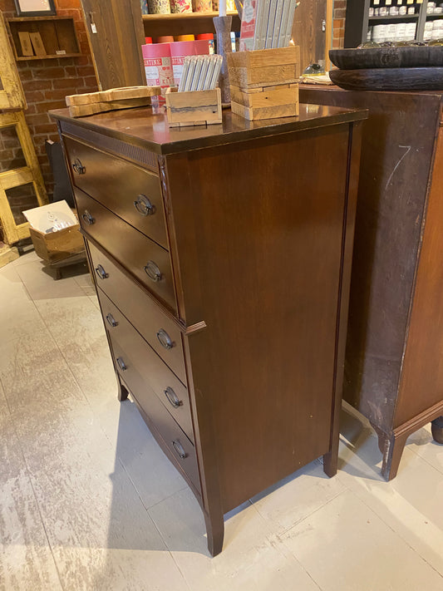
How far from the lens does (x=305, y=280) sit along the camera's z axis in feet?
3.42

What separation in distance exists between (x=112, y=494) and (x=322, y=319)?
3.01 ft

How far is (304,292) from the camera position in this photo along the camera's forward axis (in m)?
1.06

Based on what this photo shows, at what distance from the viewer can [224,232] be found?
0.86m

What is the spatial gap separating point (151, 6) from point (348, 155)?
2.76m

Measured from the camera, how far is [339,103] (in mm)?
1125

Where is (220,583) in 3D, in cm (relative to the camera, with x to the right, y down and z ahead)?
(0, 77, 116)

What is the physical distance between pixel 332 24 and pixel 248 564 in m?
4.41

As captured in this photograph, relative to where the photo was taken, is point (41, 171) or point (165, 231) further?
point (41, 171)

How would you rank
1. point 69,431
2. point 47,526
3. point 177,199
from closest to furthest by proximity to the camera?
point 177,199 → point 47,526 → point 69,431

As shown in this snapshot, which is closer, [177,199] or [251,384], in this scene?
[177,199]

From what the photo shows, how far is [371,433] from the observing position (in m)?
1.59

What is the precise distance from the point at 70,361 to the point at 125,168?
1419 millimetres

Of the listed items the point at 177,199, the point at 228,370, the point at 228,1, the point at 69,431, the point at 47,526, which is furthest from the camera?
the point at 228,1

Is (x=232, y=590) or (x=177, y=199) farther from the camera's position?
(x=232, y=590)

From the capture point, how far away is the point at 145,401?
1.44m

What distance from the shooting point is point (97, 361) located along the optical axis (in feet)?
6.89

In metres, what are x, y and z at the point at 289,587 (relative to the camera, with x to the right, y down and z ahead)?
(0.18, 0.77, 1.13)

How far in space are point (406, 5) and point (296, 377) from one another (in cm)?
453

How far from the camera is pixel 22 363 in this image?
211cm

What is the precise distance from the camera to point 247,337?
1016mm

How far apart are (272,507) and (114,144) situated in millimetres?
1145

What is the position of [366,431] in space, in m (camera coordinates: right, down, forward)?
(0.54, 0.51, 1.59)
